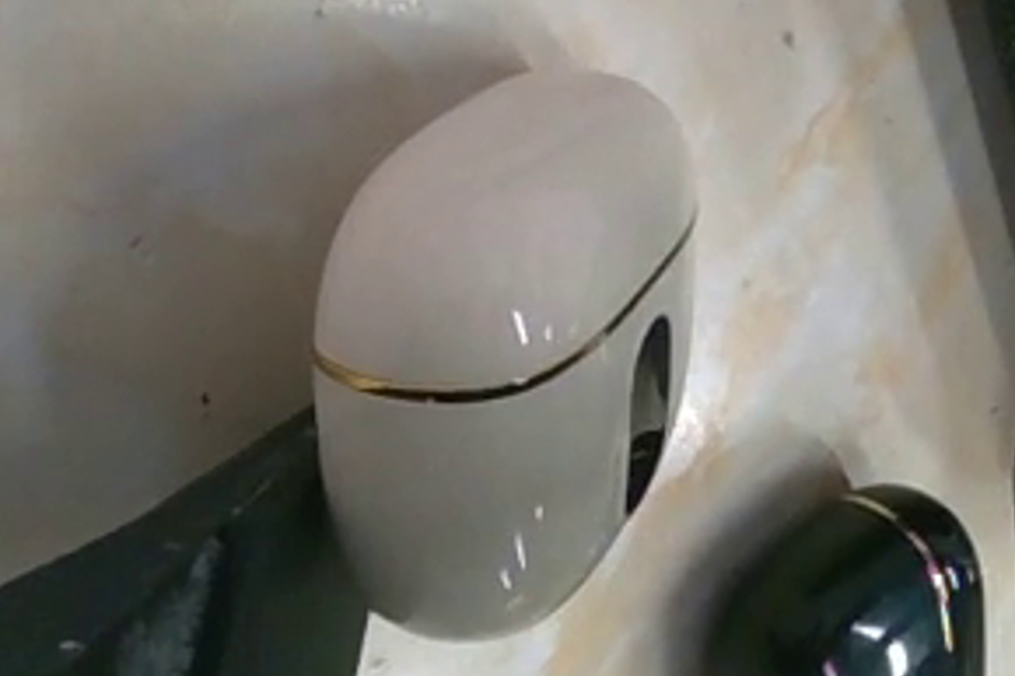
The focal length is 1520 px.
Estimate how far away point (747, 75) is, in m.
0.179
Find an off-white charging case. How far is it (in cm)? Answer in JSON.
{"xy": [509, 253], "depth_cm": 11.7}
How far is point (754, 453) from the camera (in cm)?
20.3
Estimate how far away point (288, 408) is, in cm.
14.7
